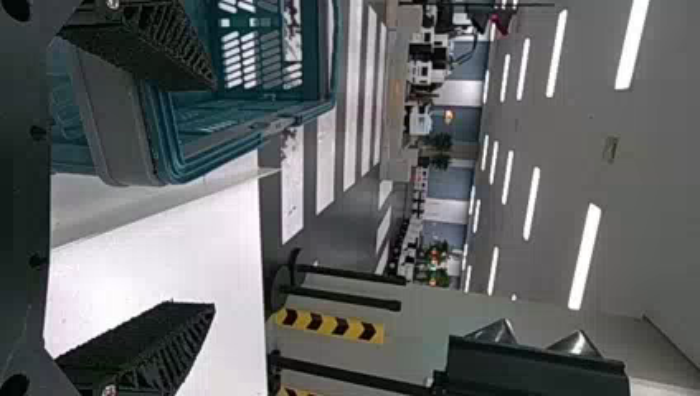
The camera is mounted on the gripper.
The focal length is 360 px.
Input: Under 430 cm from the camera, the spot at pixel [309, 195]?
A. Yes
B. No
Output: A. Yes
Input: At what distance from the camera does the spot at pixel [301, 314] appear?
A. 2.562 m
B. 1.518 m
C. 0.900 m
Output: A. 2.562 m
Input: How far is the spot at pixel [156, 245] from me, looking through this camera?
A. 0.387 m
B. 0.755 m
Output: A. 0.387 m
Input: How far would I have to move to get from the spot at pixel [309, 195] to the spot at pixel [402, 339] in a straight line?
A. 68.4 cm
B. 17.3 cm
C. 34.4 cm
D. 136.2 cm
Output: D. 136.2 cm
